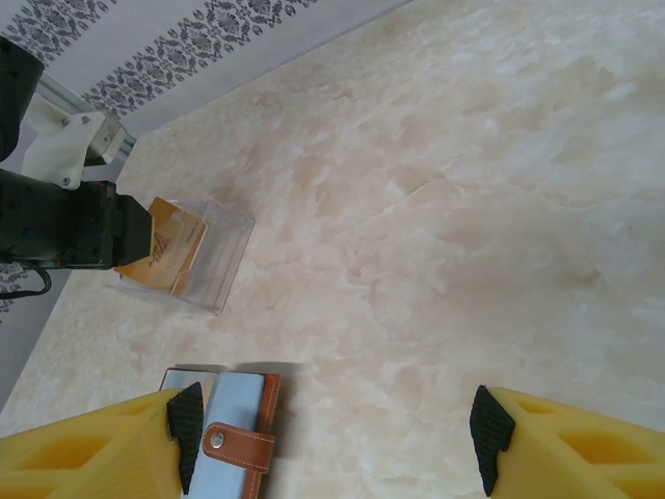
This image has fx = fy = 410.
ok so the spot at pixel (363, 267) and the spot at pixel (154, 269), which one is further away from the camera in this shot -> spot at pixel (154, 269)
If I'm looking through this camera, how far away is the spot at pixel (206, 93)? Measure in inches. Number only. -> 26.6
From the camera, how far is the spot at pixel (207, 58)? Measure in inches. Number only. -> 24.2
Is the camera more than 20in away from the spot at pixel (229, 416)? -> no
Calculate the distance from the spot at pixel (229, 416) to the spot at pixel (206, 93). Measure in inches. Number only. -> 21.9
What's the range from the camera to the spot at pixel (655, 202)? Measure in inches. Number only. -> 8.6
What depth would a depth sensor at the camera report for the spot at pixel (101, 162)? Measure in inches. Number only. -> 12.6
